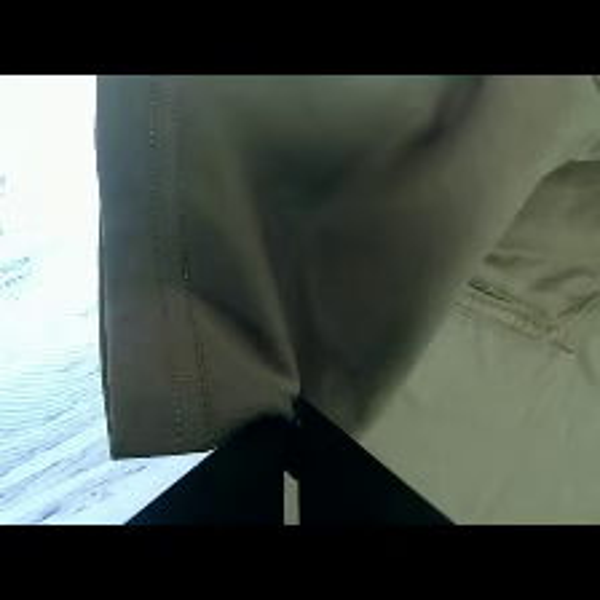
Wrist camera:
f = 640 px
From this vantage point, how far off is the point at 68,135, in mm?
202 millimetres
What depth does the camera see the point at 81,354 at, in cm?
24.7 centimetres
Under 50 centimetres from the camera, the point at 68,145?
Yes
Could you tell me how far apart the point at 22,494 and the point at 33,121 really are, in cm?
15.9 centimetres
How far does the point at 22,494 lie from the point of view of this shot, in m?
0.272 metres
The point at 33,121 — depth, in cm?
19.6 centimetres
